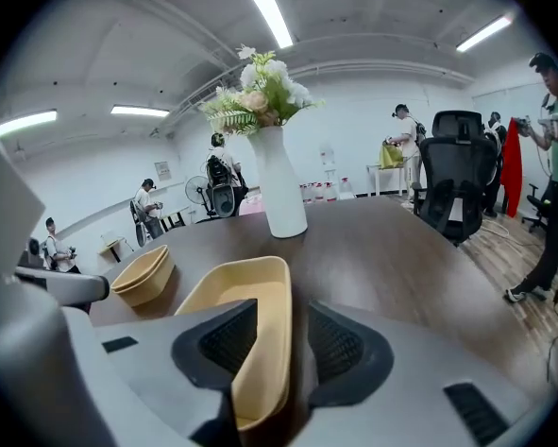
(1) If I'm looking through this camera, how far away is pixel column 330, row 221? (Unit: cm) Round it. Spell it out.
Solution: thirty-four centimetres
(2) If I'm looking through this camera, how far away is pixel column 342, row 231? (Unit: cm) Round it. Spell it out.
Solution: twenty-eight centimetres
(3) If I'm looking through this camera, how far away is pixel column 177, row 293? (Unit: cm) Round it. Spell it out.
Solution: twenty-one centimetres
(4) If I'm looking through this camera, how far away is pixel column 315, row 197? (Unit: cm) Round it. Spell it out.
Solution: two hundred seventy-nine centimetres
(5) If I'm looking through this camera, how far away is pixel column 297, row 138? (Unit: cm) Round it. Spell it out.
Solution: two hundred seventy-two centimetres
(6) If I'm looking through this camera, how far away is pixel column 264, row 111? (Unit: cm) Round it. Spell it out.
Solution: twenty-one centimetres
